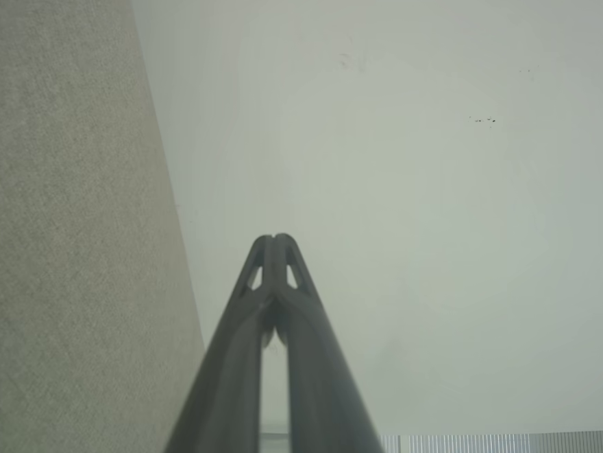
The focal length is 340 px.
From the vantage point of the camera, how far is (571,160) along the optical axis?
56.9 cm

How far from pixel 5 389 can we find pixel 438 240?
0.638 m

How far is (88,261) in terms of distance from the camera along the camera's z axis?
0.213m

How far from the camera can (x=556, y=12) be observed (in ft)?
1.560

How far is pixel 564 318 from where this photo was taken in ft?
2.414

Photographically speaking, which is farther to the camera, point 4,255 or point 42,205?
point 42,205

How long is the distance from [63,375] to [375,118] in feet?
1.712

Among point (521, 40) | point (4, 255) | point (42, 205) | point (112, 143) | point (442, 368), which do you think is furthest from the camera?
point (442, 368)

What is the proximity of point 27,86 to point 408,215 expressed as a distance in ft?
1.887

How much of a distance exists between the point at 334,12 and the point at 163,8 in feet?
0.811

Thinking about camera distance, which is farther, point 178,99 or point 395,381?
point 395,381

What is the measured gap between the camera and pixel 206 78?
20.47 inches

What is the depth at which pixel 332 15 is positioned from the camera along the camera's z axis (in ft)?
1.575

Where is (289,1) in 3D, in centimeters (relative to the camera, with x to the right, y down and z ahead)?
(-1.8, -32.1, 46.7)

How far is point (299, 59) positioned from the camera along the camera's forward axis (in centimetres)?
51.1

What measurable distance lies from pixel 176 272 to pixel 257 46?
356 mm

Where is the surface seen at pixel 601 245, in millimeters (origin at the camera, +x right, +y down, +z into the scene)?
(577, 36, 650)

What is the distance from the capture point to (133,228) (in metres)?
0.273

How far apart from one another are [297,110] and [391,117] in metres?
0.156

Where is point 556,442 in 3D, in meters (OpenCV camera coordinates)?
(0.724, 0.613, 0.949)

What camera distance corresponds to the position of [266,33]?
1.603 ft

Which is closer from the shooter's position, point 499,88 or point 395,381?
point 499,88

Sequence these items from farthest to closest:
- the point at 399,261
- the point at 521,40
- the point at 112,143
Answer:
the point at 399,261 → the point at 521,40 → the point at 112,143
